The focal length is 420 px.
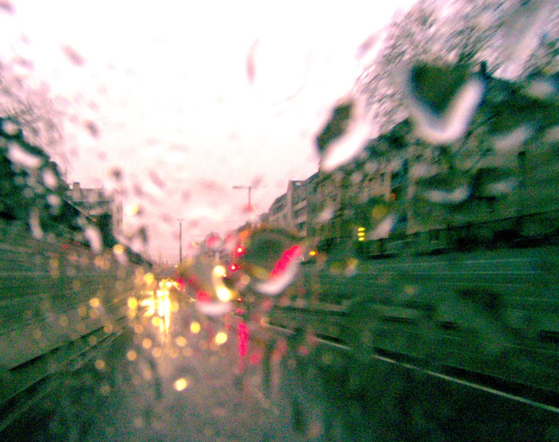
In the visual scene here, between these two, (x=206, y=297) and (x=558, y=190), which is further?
(x=206, y=297)

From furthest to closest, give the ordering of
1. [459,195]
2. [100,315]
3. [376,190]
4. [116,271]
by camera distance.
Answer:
[376,190]
[459,195]
[116,271]
[100,315]

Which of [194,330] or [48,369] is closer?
[48,369]

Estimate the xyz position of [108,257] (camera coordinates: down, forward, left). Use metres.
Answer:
(1.58, 18.81, 8.11)

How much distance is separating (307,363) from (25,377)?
19.5 feet

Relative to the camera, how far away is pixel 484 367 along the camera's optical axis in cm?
830

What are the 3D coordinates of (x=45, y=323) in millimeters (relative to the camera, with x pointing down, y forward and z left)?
(2305, 8645, 5437)

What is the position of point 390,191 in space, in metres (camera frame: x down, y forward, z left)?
(-3.26, 61.39, -12.93)

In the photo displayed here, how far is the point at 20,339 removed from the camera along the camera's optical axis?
22.1 ft

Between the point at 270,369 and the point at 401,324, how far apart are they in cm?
2014

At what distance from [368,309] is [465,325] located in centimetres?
1037

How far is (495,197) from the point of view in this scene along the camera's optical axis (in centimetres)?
5068

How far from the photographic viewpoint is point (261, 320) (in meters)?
21.8

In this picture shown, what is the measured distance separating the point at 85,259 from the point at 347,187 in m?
61.7

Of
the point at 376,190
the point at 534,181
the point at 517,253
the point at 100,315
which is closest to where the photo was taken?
the point at 100,315

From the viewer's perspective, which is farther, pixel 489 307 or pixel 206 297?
pixel 206 297

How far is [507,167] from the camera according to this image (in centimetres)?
5083

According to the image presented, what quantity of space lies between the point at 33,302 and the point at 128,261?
70.4 ft

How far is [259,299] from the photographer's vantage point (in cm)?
6537

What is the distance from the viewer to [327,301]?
1529 inches

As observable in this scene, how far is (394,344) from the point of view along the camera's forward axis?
1168 centimetres

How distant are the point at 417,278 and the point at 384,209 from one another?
91.2ft

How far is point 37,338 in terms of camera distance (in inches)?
308
